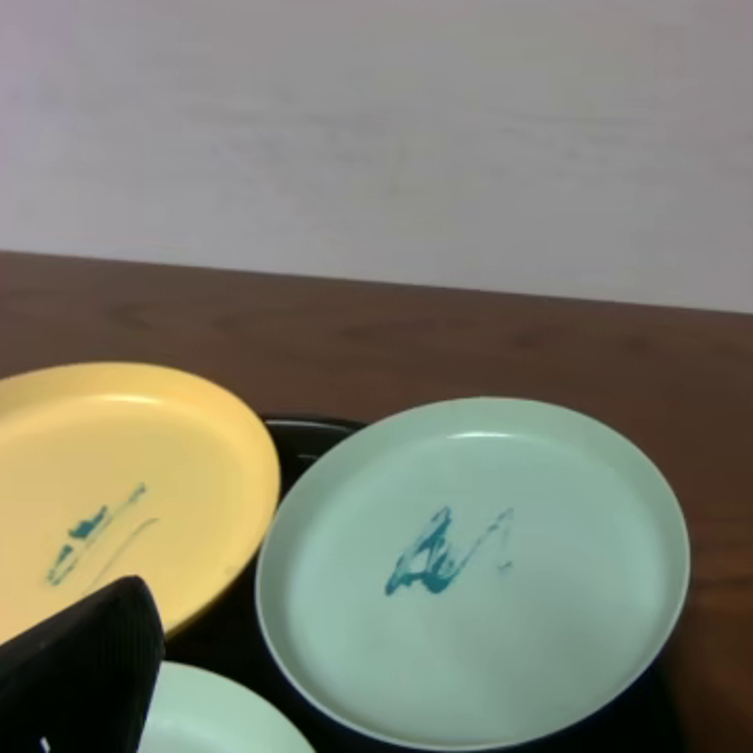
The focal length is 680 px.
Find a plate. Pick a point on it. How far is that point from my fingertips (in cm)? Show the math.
Where the fingertips would meet: at (473, 622), depth ~ 9.5 cm
Plate: at (472, 565), depth ~ 32.3 cm
Forward = object depth - fingertip depth = 32.3 - 9.5 = 22.8 cm
Right of the fingertips ~ -0.1 cm
Down from the fingertips ~ 5.7 cm
Straight-line distance = sqrt(forward**2 + right**2 + down**2) = sqrt(22.8**2 + (-0.1)**2 + 5.7**2) = 23.5 cm
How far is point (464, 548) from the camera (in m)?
0.331
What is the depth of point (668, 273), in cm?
54.0
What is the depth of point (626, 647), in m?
0.279
